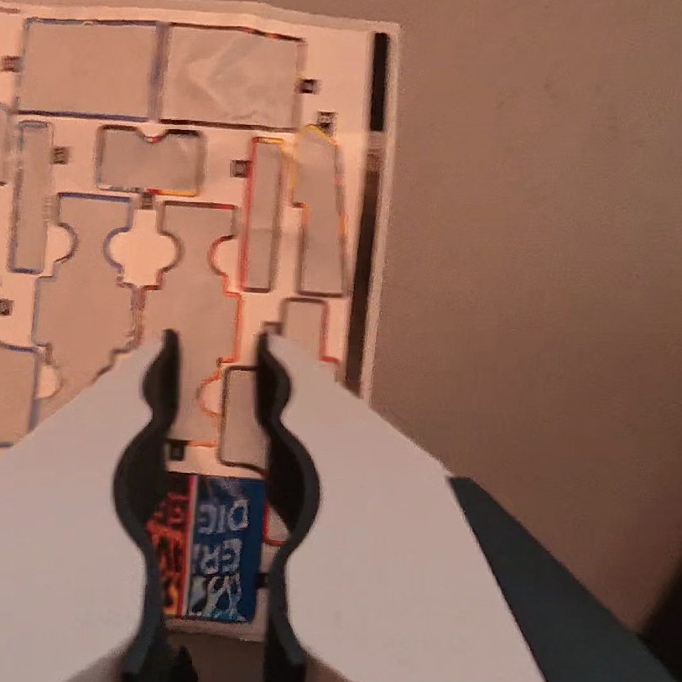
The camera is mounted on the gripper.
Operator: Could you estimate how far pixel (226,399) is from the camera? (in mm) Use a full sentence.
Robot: The range from the camera to pixel (226,399) is 150mm.
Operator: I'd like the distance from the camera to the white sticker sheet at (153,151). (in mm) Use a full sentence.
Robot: The z-distance from the camera to the white sticker sheet at (153,151) is 156mm.
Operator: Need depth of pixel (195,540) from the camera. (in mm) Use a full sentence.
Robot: Pixel (195,540) appears at a camera distance of 144mm.
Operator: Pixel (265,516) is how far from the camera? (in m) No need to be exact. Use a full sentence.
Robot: Measured from the camera, pixel (265,516) is 0.15m away.
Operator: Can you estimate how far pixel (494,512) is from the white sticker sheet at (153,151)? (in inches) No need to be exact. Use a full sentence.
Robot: The white sticker sheet at (153,151) and pixel (494,512) sit about 4in from each other.
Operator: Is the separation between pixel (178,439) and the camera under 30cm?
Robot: yes
